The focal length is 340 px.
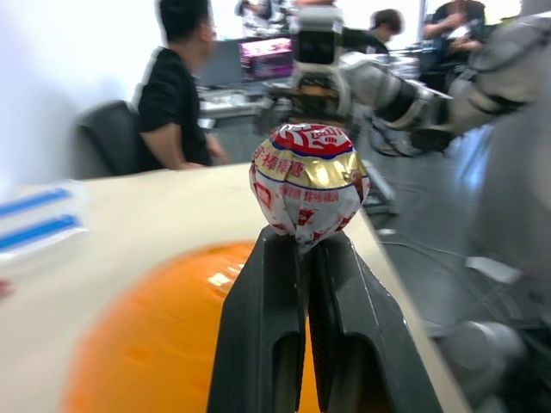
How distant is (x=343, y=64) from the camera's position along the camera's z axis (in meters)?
0.38

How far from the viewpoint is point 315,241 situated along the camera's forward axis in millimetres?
76

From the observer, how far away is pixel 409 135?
45.6cm

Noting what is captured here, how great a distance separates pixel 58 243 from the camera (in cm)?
60.3

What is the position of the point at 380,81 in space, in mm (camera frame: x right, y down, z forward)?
(130, -152, 408)

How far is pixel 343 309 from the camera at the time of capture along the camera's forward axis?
0.06 m

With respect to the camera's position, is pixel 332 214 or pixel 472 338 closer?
pixel 332 214

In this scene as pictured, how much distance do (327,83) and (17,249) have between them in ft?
1.93

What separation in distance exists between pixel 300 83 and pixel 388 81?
129 mm

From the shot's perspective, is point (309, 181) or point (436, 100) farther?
point (436, 100)

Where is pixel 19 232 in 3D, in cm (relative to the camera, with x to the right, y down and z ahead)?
(-45.1, 4.5, 60.3)

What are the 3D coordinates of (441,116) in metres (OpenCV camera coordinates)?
(0.217, -0.118, 0.436)

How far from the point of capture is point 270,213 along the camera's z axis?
7.8cm

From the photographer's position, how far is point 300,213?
7.4 centimetres

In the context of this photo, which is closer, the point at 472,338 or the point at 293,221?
the point at 293,221

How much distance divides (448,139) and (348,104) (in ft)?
0.55

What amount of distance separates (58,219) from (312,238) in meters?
0.66

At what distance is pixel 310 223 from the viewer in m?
0.07

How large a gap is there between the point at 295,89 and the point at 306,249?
30.7cm

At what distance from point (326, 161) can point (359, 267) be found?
0.078 ft

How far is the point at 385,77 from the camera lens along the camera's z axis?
409 millimetres
